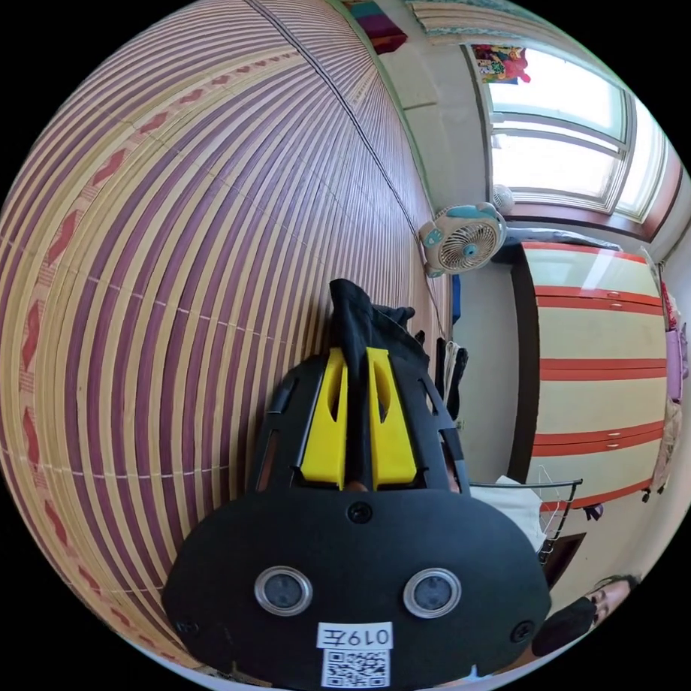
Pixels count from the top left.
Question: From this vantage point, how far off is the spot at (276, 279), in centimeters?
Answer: 16.6 cm.

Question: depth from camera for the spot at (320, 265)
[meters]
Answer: 0.217 m.

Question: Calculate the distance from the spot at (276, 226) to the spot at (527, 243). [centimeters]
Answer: 242.0 cm.

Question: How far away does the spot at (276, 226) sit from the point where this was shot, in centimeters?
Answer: 16.1 cm.

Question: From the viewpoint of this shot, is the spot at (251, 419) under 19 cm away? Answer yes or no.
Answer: Yes.

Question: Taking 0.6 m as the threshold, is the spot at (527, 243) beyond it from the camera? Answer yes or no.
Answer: Yes.

